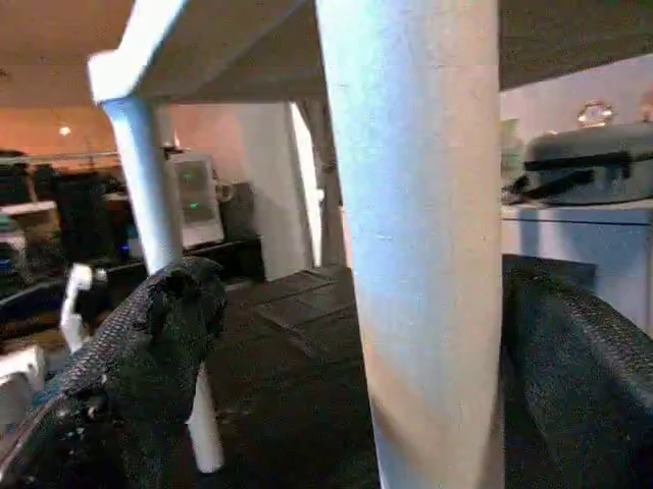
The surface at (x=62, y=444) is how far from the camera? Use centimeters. 5.3 cm from the camera.
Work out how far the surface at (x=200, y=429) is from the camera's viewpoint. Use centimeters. The camera is 38.0 cm from the surface at (x=200, y=429).
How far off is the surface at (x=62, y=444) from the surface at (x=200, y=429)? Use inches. Best guess: 14.5 in.
